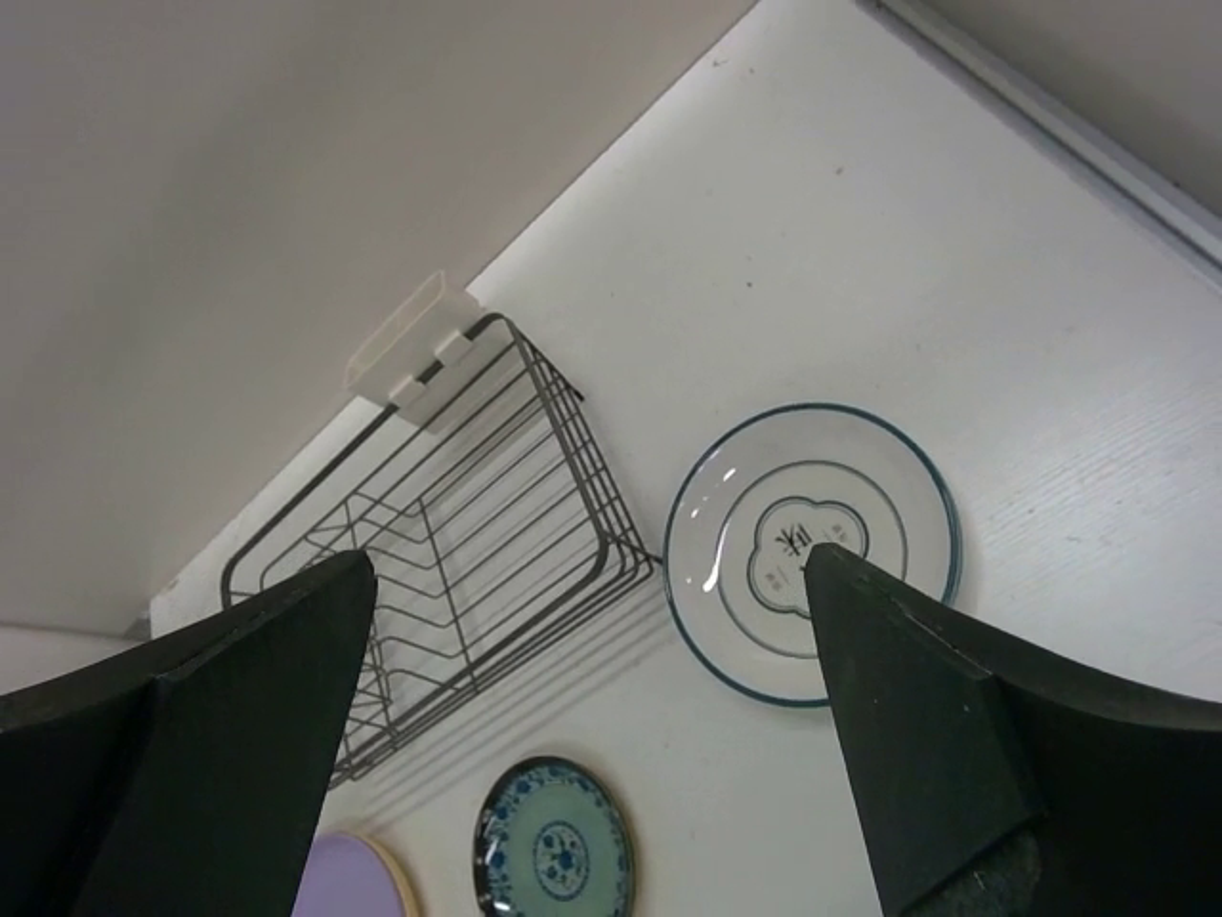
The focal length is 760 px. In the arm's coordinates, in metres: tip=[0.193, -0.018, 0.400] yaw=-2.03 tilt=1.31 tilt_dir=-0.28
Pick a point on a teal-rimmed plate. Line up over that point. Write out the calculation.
Teal-rimmed plate: pixel (804, 476)
Going straight down, the gripper lands at: (973, 695)
Error right in the image ~ -0.085 m
Error up in the image ~ 0.154 m
Image right, in the arm's axes = (cos(yaw), sin(yaw)) = (cos(-2.03), sin(-2.03)) = (-0.443, -0.896)
Image up, in the arm's axes = (-sin(yaw), cos(yaw)) = (0.896, -0.443)
Move = error right * image right + error up * image up = -0.085 * (-0.443, -0.896) + 0.154 * (0.896, -0.443) = (0.176, 0.008) m
Goal = tip + move = (0.193, -0.018) + (0.176, 0.008) = (0.369, -0.010) m
Distance to move = sqrt(0.176**2 + 0.008**2) = 0.176 m
Lined up before moving (within 0.02 m)? 0.176 >= 0.02, so no
